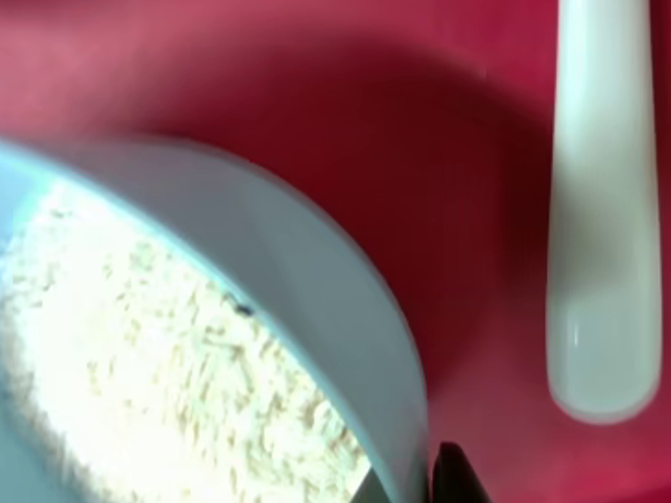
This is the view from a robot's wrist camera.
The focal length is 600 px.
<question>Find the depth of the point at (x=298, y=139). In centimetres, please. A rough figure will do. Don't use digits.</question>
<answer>eleven centimetres</answer>
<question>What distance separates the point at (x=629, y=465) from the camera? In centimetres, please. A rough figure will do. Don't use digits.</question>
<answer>twelve centimetres</answer>
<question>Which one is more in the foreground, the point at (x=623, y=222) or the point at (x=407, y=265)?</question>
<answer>the point at (x=623, y=222)</answer>
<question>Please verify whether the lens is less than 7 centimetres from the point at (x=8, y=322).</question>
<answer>no</answer>
